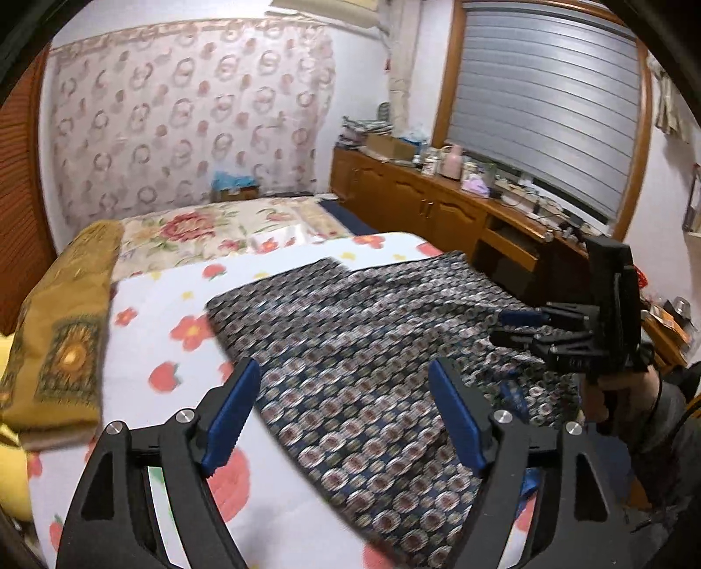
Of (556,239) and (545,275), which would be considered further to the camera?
(545,275)

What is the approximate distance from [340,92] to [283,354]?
219.1 centimetres

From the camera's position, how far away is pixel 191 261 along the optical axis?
756mm

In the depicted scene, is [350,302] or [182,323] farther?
[350,302]

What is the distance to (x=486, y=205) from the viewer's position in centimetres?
115.5

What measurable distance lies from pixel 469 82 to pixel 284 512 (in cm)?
211.4

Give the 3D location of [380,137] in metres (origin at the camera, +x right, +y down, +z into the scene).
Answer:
(0.247, -1.071, 1.615)

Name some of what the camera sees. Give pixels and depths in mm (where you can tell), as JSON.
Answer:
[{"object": "bed sheet", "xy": [167, 315], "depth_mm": 254}, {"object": "gold pillow", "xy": [66, 333]}]

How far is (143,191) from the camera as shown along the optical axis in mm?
1364

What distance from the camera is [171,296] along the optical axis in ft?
0.913

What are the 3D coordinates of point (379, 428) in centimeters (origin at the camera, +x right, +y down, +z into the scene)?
(2.9, 10.8, 19.9)

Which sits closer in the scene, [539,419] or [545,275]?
[539,419]

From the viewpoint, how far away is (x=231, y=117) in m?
1.434

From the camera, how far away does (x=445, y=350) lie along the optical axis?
275mm

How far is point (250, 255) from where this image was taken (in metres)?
0.373

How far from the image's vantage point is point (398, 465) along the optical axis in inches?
6.79

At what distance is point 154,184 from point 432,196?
5.866 feet

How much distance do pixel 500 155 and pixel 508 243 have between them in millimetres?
699
